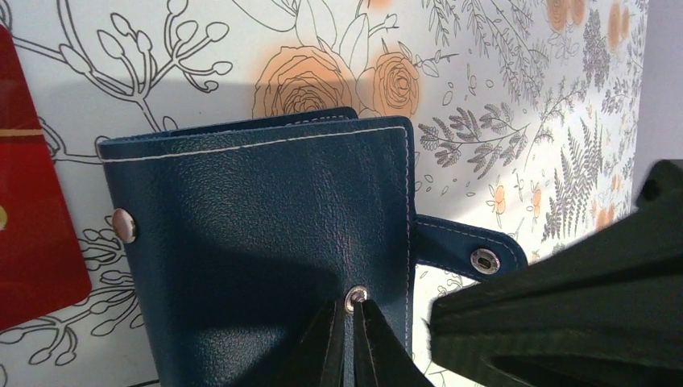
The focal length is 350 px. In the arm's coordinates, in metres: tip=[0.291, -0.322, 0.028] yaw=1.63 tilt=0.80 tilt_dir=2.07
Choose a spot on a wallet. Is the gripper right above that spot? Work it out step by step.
Wallet: at (269, 222)
Going straight down, the gripper lands at: (340, 313)
Gap right in the picture ~ -0.020 m
Gap up in the picture ~ 0.029 m
Picture right, in the arm's axes = (cos(yaw), sin(yaw)) = (cos(1.63), sin(1.63)) = (-0.059, 0.998)
Picture up, in the arm's axes = (-sin(yaw), cos(yaw)) = (-0.998, -0.059)
Move = gap right * picture right + gap up * picture up = -0.020 * (-0.059, 0.998) + 0.029 * (-0.998, -0.059) = (-0.028, -0.022) m
New position = tip + move = (0.291, -0.322) + (-0.028, -0.022) = (0.263, -0.344) m
Distance to move = sqrt((-0.028)**2 + (-0.022)**2) = 0.036 m
Lined up (within 0.02 m)? 0.036 >= 0.02, so no
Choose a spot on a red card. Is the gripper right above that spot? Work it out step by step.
Red card: at (43, 272)
Going straight down, the gripper lands at: (340, 313)
Gap right in the picture ~ -0.062 m
Gap up in the picture ~ 0.024 m
Picture right, in the arm's axes = (cos(yaw), sin(yaw)) = (cos(1.63), sin(1.63)) = (-0.059, 0.998)
Picture up, in the arm's axes = (-sin(yaw), cos(yaw)) = (-0.998, -0.059)
Move = gap right * picture right + gap up * picture up = -0.062 * (-0.059, 0.998) + 0.024 * (-0.998, -0.059) = (-0.020, -0.063) m
New position = tip + move = (0.291, -0.322) + (-0.020, -0.063) = (0.271, -0.385) m
Distance to move = sqrt((-0.020)**2 + (-0.063)**2) = 0.066 m
Lined up (within 0.02 m)? 0.066 >= 0.02, so no
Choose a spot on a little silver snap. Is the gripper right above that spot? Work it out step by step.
Little silver snap: at (122, 219)
Going straight down, the gripper lands at: (340, 313)
Gap right in the picture ~ -0.049 m
Gap up in the picture ~ 0.034 m
Picture right, in the arm's axes = (cos(yaw), sin(yaw)) = (cos(1.63), sin(1.63)) = (-0.059, 0.998)
Picture up, in the arm's axes = (-sin(yaw), cos(yaw)) = (-0.998, -0.059)
Move = gap right * picture right + gap up * picture up = -0.049 * (-0.059, 0.998) + 0.034 * (-0.998, -0.059) = (-0.031, -0.051) m
New position = tip + move = (0.291, -0.322) + (-0.031, -0.051) = (0.260, -0.373) m
Distance to move = sqrt((-0.031)**2 + (-0.051)**2) = 0.060 m
Lined up (within 0.02 m)? 0.060 >= 0.02, so no
